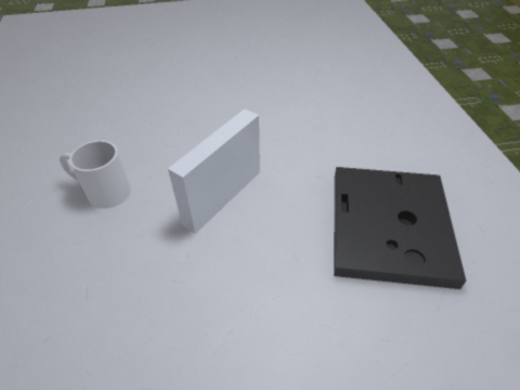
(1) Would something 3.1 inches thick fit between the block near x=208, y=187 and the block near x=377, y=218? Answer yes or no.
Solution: yes
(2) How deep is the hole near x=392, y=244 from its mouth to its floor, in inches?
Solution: 0.4 inches
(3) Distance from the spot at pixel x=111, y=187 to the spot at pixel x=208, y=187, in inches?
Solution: 6.1 inches
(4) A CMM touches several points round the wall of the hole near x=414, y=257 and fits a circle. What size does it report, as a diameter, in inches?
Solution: 1.1 inches
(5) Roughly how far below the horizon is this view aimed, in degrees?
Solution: 48°
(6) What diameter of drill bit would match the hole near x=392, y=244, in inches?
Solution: 0.7 inches
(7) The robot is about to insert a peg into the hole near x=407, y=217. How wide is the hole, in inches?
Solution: 1.1 inches
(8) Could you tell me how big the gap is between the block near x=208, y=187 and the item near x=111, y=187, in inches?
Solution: 4.3 inches
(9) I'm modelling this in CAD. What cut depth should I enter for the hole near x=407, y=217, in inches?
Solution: 0.8 inches
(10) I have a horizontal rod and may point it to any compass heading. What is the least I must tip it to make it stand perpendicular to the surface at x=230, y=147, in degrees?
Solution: 1°
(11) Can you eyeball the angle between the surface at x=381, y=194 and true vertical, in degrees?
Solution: 90°
